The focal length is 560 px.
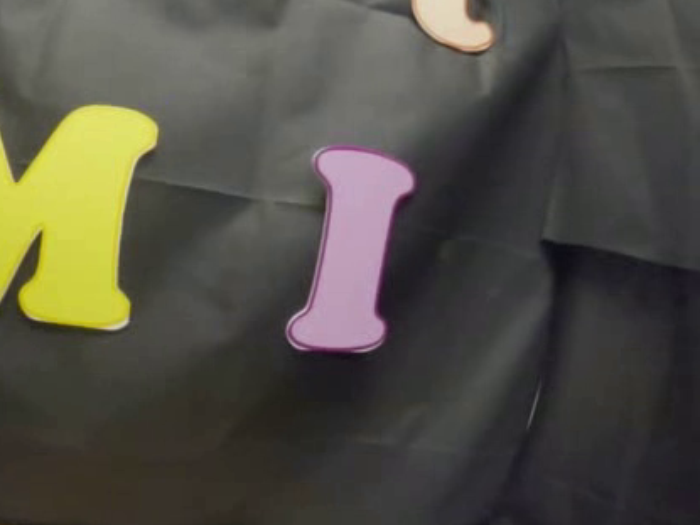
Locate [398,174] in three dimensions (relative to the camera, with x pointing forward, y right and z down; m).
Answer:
(0.829, 0.077, -0.152)

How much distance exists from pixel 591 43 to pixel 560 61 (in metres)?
0.09

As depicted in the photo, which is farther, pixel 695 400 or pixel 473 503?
pixel 473 503

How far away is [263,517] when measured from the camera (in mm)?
790

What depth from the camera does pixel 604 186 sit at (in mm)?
947

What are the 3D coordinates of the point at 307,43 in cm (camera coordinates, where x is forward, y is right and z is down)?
(78.4, -4.6, -38.0)

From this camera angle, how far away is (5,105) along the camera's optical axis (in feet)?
2.04

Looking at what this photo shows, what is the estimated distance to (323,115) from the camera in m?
0.79

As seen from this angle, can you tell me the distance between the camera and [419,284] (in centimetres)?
88.4

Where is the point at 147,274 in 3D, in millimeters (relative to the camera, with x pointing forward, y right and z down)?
(704, -266, 12)

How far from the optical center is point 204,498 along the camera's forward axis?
2.456ft

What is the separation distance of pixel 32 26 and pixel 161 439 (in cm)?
71.2

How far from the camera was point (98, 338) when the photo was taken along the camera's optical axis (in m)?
0.68

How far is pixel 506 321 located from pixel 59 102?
0.83m

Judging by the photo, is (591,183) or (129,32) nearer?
(129,32)

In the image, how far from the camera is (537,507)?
945 millimetres

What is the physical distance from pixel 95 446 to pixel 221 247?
368 millimetres

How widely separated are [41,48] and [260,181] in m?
0.39

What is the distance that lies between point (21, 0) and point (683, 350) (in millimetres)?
1187

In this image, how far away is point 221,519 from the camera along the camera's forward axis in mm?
762
